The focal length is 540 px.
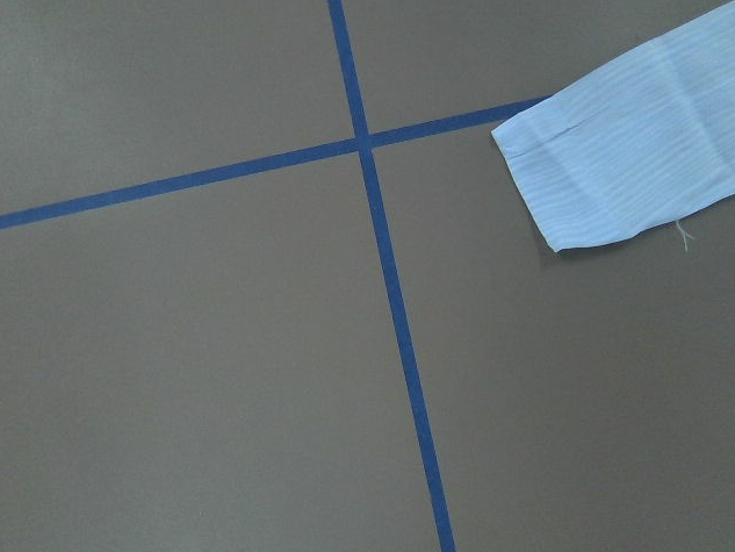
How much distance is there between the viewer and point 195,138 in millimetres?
389

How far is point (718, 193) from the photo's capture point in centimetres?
36.4

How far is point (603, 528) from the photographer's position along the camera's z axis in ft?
1.160

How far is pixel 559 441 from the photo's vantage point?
360 millimetres

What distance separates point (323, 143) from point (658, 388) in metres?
0.283

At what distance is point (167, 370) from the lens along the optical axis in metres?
0.375

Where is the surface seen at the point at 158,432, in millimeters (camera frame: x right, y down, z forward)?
(-144, 108, 373)

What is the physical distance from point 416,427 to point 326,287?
0.368 ft

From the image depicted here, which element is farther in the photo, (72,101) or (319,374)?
(72,101)

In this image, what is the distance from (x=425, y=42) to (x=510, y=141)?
0.308 feet

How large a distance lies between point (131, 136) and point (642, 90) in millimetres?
363

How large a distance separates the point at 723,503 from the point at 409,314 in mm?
241

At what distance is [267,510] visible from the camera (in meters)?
0.364

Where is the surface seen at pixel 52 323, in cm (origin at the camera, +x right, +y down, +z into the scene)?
(-22.4, 3.4, 38.3)

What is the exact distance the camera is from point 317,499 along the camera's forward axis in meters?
0.362

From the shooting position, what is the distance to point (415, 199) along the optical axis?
0.378m

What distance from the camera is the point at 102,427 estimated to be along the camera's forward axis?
0.375 m

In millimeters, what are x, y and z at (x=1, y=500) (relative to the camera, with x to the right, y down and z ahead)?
(-257, 158, 376)

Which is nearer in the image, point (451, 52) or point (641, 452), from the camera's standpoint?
point (641, 452)

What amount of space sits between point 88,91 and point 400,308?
0.915 feet
